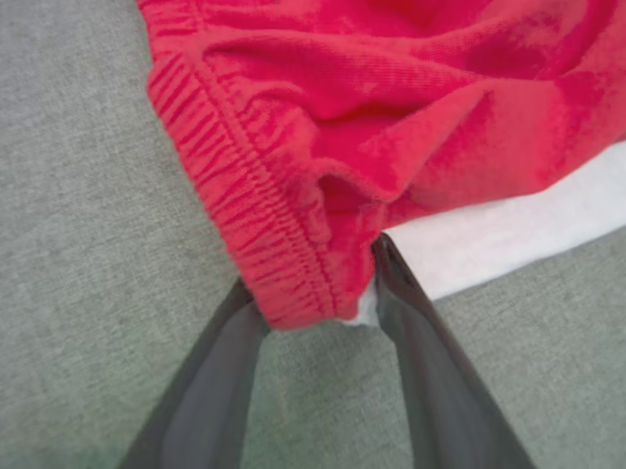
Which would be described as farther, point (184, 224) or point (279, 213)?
point (184, 224)

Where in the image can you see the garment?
(357, 98)

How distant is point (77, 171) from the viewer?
3.68 inches

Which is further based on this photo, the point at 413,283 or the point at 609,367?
the point at 609,367

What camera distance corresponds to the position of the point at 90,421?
0.084 m

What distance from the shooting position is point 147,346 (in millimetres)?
88

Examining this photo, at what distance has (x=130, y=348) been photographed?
0.287 feet

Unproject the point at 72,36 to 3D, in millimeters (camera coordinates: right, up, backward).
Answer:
(-81, 67, -102)

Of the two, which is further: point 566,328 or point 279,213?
point 566,328

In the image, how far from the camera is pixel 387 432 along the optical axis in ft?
0.313

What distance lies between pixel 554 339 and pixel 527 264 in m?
0.027

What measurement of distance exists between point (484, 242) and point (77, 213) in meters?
0.129

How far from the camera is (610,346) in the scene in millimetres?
112

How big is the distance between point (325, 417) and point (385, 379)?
21 millimetres

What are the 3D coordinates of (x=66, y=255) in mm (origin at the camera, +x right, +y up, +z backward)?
(-70, -6, -89)

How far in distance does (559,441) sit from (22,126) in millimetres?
203

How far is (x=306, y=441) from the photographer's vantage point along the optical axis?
0.091 metres

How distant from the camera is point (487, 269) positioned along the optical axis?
0.354 feet
